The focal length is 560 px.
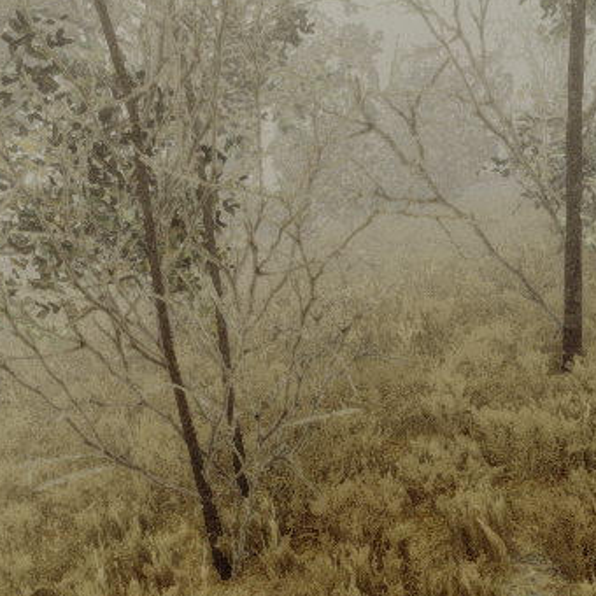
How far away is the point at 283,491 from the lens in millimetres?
4469

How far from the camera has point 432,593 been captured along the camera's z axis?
3313 millimetres

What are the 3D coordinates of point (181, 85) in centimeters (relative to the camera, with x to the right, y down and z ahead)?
(-86, -155, 421)

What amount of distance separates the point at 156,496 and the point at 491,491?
2883mm

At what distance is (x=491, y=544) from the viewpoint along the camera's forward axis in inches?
141

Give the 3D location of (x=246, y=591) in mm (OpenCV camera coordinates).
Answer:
(-369, 2099, 3879)

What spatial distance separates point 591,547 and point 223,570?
99.9 inches

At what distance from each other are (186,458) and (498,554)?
2.66 meters

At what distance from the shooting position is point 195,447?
4.10 metres

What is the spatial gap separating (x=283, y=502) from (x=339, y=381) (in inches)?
92.4

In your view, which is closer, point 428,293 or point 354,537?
point 354,537

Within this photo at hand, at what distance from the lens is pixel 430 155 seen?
62.9ft

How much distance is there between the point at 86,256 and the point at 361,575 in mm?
2636

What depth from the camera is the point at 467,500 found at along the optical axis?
13.2 feet

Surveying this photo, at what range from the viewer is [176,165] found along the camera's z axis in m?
4.19

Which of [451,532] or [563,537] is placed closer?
[563,537]

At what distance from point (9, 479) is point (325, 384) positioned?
312cm

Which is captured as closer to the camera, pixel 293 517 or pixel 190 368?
pixel 293 517

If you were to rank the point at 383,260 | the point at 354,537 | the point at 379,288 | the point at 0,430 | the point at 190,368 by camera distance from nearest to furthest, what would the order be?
1. the point at 354,537
2. the point at 0,430
3. the point at 190,368
4. the point at 379,288
5. the point at 383,260

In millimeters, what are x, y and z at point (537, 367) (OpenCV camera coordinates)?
(2739, 812, 6400)

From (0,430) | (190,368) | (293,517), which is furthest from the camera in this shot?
(190,368)

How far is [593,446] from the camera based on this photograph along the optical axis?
437 cm
